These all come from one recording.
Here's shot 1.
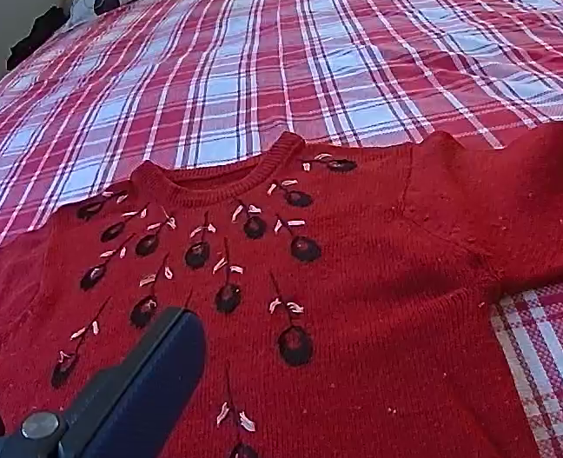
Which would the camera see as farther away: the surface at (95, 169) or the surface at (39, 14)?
the surface at (39, 14)
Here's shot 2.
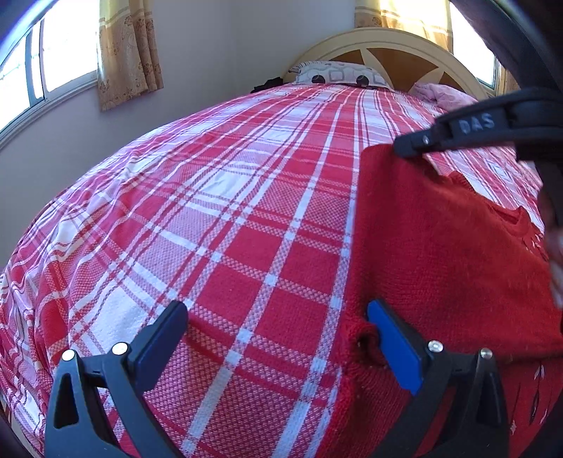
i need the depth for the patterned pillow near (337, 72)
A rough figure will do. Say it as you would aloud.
ninety-three centimetres
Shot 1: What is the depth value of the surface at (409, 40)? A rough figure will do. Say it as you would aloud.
sixty-six centimetres
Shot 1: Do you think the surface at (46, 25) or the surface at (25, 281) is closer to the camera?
the surface at (25, 281)
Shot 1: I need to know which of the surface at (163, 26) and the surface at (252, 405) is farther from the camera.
the surface at (163, 26)
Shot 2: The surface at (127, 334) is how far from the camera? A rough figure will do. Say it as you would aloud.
ten centimetres
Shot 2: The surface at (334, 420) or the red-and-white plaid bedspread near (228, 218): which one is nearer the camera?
the surface at (334, 420)
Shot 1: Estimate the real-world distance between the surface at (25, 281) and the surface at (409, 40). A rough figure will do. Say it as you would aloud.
fifty-four centimetres
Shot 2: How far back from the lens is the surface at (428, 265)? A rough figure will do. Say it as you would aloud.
eleven centimetres
